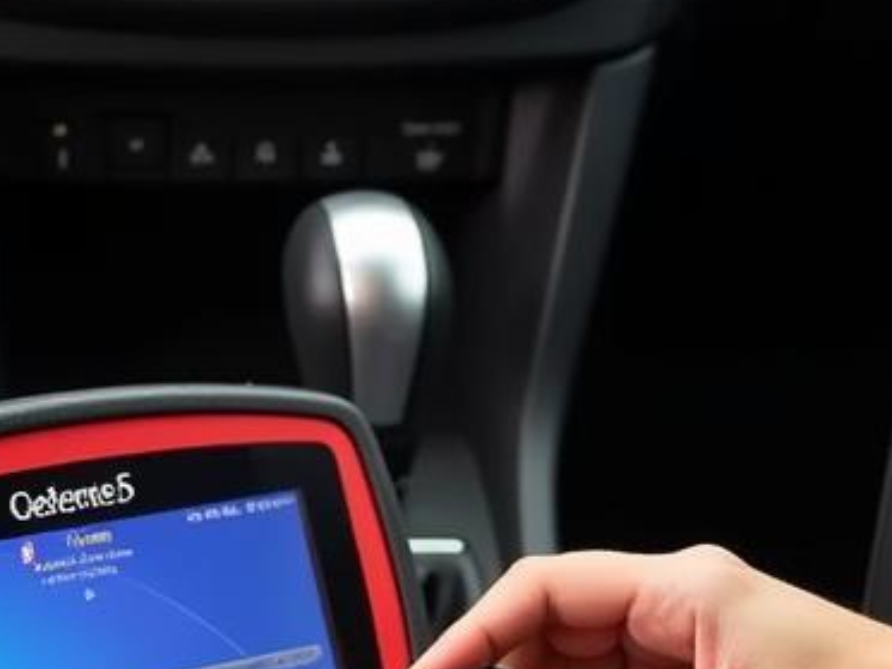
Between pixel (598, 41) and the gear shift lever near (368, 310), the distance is 0.24 metres.
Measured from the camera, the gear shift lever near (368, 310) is 1.62 metres away.
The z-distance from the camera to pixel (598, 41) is 1.82 metres.
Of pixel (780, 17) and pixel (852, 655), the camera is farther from pixel (780, 17).
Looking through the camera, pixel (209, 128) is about 1.83 metres away.
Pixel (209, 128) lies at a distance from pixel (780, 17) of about 0.29 metres.
